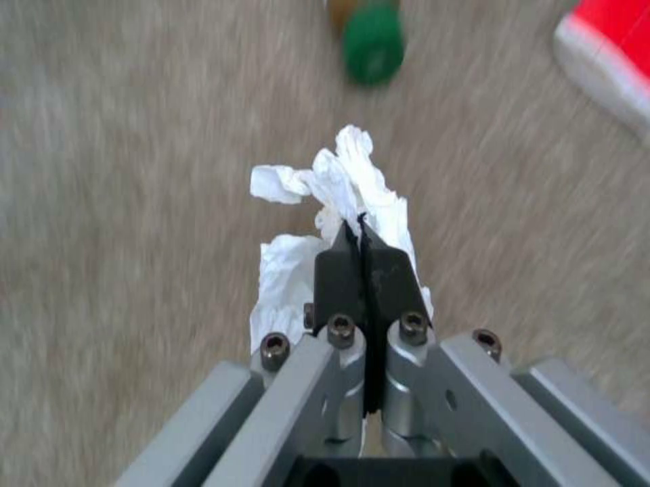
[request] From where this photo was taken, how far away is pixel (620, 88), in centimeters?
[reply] The depth of pixel (620, 88) is 23.9 centimeters.
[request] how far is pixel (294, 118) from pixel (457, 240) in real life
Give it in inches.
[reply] Measured in 3D, the distance from pixel (457, 240) to pixel (294, 118) is 4.7 inches.
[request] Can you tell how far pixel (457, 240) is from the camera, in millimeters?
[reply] The depth of pixel (457, 240) is 203 millimeters.
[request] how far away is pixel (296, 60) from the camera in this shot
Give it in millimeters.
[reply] Pixel (296, 60) is at a depth of 231 millimeters.
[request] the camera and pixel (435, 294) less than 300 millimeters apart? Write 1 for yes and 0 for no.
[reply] 1
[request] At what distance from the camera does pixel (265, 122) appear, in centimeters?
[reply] The estimated depth of pixel (265, 122) from the camera is 21.5 centimeters.
